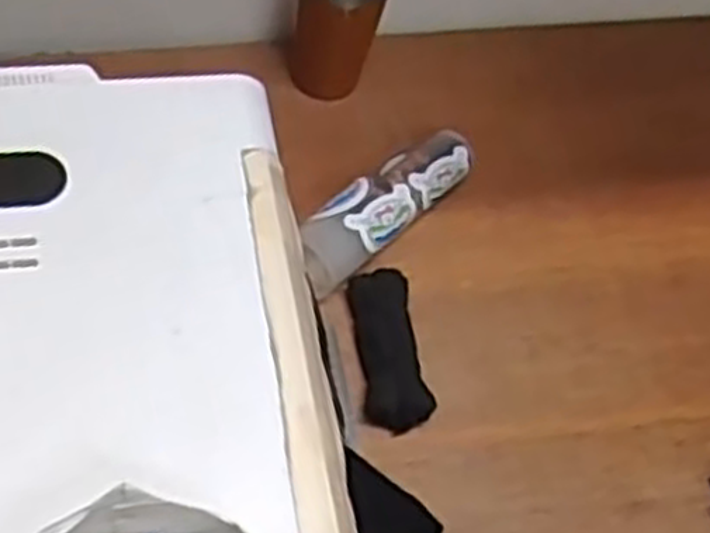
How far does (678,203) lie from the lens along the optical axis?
96.7 centimetres

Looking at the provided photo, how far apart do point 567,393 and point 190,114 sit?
368 millimetres

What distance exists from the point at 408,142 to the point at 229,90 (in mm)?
246

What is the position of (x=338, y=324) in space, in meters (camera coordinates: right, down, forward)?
(-0.014, 0.046, 0.843)

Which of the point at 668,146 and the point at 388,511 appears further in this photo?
the point at 668,146

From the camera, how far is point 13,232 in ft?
2.112

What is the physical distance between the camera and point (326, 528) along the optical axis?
23.09 inches

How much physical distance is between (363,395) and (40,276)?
0.287m

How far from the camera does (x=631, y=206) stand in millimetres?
955

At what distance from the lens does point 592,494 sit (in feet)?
2.634

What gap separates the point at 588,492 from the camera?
0.804m

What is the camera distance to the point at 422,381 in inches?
32.11

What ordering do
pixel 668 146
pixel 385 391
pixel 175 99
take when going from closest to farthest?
1. pixel 175 99
2. pixel 385 391
3. pixel 668 146

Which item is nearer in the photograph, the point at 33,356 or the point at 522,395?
the point at 33,356

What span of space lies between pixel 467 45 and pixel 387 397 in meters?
0.387

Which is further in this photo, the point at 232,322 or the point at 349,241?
the point at 349,241

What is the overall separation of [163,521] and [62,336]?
0.144 metres

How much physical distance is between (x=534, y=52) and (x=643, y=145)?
0.133 meters

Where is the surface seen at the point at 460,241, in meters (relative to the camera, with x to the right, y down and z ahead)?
(0.088, -0.021, 0.900)

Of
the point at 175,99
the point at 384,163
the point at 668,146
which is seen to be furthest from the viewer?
the point at 668,146

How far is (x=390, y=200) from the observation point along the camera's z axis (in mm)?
857

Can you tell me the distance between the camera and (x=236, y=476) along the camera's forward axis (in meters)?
0.594

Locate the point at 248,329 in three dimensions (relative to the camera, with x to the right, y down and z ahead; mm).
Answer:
(-64, 38, 633)
